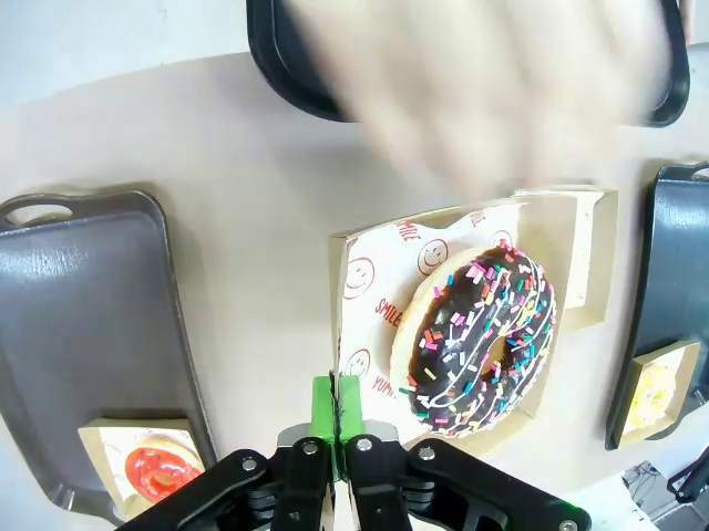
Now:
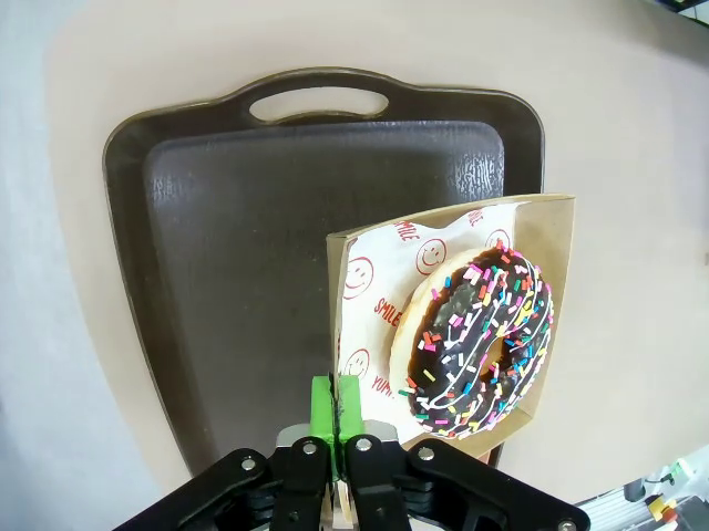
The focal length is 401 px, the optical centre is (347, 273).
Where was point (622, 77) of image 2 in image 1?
[286, 137]
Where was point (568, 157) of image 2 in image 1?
[227, 227]
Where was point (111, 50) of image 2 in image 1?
out of view
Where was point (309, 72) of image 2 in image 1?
[14, 200]
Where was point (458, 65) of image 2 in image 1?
[121, 168]
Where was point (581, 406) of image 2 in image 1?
hidden
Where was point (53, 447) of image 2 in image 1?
out of view
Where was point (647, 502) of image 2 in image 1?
out of view
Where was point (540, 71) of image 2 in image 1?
[189, 155]
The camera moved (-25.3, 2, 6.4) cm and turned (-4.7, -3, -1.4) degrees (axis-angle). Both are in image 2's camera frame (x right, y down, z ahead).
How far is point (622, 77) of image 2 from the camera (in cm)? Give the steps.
In image 1: (286, 137)
Lens distortion: too large to triangulate
Depth ~ 24.4 cm
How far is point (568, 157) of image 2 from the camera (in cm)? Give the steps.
In image 1: (227, 227)
Lens distortion: too large to triangulate
Depth ~ 26.7 cm
